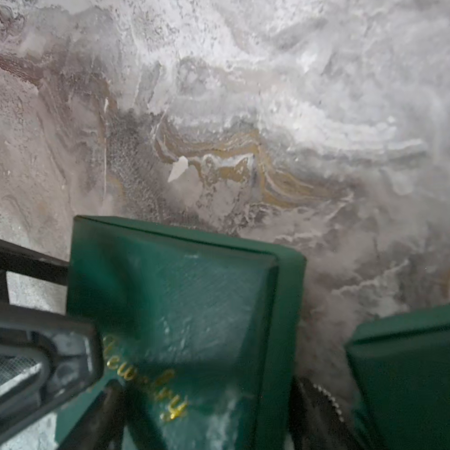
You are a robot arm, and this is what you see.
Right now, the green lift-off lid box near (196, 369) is 0.022 m from the gripper tips.
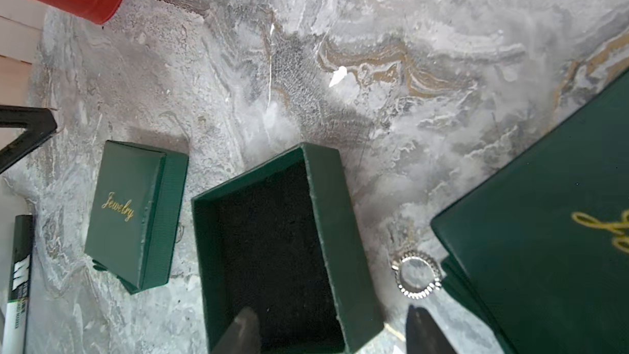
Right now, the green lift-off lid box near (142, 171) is 0.197 m from the gripper tips.
